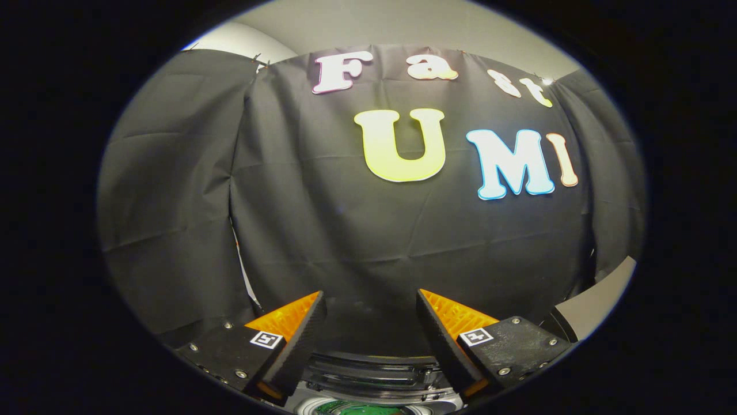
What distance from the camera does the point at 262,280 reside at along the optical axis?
0.542m

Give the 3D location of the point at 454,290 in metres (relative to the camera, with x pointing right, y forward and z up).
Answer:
(0.294, 0.592, -0.313)

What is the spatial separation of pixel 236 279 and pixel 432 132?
0.904m

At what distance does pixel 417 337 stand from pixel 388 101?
1080mm

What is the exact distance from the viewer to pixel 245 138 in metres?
0.525

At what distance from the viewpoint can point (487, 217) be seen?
0.577m

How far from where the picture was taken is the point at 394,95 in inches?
23.44

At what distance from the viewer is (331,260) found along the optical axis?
59.0 cm

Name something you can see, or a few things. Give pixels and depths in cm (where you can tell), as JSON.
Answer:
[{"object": "black cloth wall", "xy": [345, 231], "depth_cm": 58.7}, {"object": "washing machine", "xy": [374, 380]}]

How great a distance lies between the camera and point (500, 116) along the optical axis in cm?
53.6

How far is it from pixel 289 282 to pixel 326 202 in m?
0.341

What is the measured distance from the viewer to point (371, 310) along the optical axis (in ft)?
1.983

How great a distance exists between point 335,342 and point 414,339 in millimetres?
325

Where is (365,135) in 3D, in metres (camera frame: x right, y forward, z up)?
(-0.029, 0.596, 0.312)

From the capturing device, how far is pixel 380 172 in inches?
23.58
